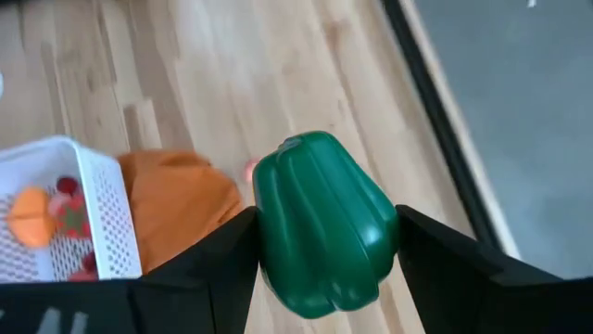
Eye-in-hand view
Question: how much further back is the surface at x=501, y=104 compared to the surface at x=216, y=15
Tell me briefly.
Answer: My estimate is 20.9 inches.

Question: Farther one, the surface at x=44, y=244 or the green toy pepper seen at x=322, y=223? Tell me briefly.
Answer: The surface at x=44, y=244 is further away.

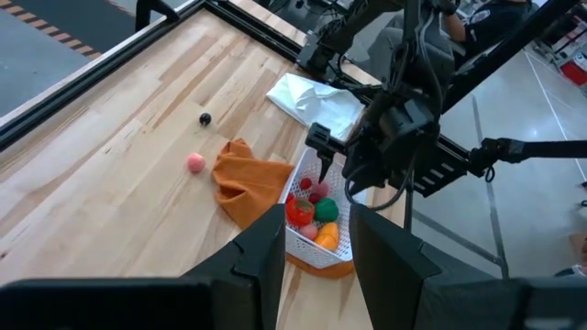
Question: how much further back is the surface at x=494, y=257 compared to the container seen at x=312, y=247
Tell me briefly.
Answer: My estimate is 69.1 inches.

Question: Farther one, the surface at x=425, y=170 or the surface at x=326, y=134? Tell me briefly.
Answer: The surface at x=425, y=170 is further away.

